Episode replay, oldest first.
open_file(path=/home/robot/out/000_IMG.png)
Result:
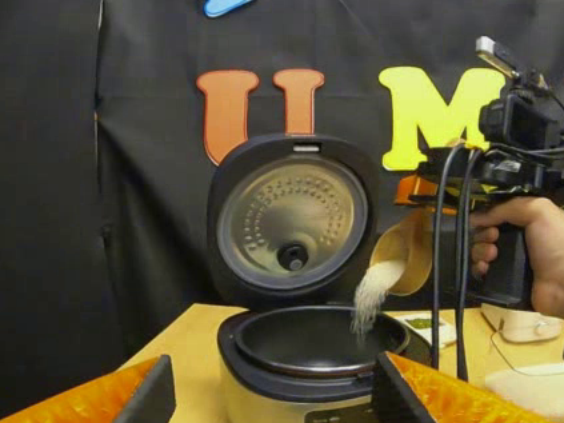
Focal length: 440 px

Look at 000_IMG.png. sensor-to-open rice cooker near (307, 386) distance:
35 cm
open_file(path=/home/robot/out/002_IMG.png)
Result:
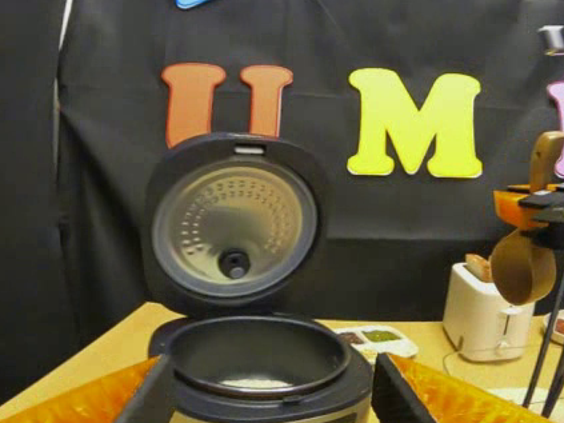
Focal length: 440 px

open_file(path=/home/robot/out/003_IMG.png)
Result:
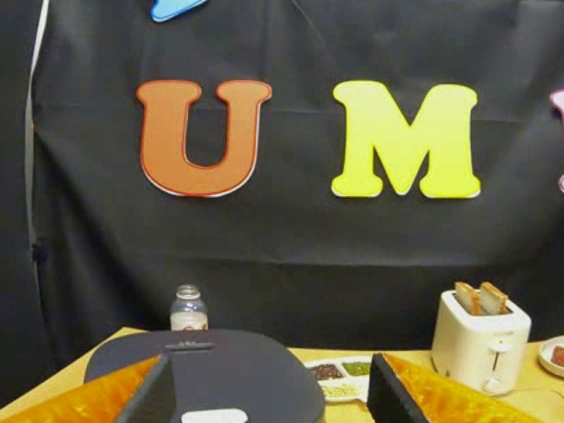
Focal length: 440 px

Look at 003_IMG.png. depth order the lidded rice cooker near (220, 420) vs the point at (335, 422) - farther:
the point at (335, 422)
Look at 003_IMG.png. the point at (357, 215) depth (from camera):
87 cm
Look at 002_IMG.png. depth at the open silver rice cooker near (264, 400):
33 cm
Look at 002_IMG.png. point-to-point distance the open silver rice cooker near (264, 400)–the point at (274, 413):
2 cm
